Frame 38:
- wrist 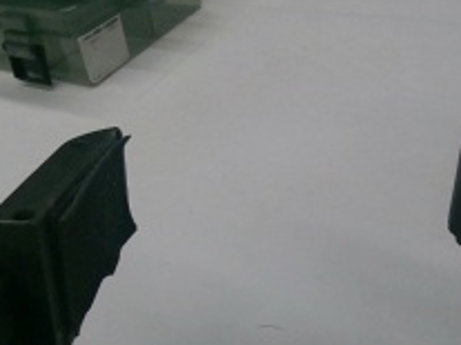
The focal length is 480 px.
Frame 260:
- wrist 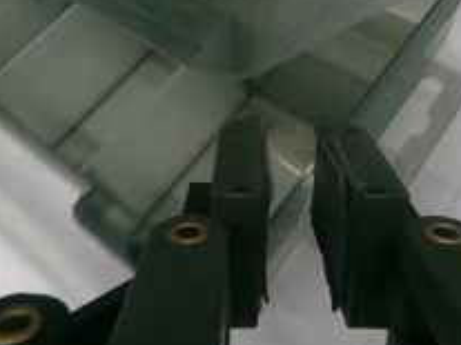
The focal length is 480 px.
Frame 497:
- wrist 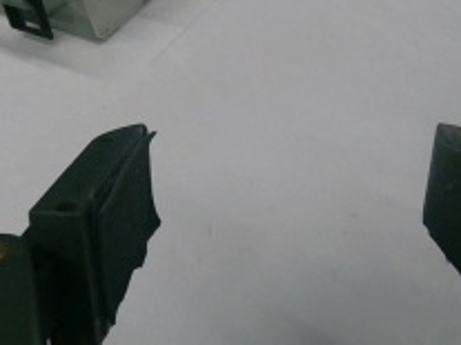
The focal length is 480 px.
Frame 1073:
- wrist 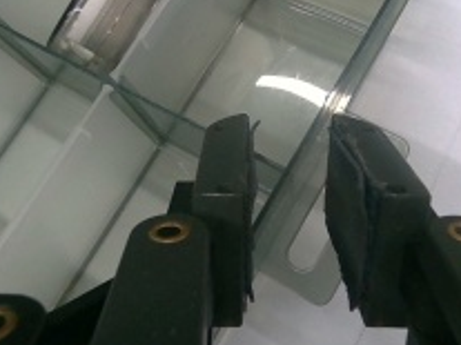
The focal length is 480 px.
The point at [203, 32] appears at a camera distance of 14.2 centimetres.
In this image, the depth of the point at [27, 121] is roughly 16.3 centimetres.
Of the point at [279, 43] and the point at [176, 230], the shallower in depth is the point at [176, 230].
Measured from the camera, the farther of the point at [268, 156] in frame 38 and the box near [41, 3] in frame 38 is the box near [41, 3] in frame 38.
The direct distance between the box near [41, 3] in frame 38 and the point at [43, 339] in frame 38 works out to 22.7 centimetres.
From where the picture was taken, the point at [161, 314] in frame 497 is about 14.6 centimetres away.
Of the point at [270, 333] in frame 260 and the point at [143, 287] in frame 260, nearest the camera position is the point at [143, 287] in frame 260.
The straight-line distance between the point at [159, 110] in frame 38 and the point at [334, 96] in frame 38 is 9.1 centimetres.
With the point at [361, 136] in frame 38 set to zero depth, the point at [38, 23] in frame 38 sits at 4.2 centimetres.
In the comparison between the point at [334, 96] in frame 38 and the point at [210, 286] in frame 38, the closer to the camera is the point at [210, 286] in frame 38.
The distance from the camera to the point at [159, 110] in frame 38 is 25.2 centimetres.
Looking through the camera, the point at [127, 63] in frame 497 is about 22.5 centimetres away.
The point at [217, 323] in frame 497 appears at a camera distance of 14.2 centimetres.
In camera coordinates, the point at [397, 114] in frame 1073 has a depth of 14.2 centimetres.
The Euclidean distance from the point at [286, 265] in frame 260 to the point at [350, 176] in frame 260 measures 7.2 centimetres.
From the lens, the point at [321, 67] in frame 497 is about 20.5 centimetres away.
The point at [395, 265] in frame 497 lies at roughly 14.6 centimetres from the camera.
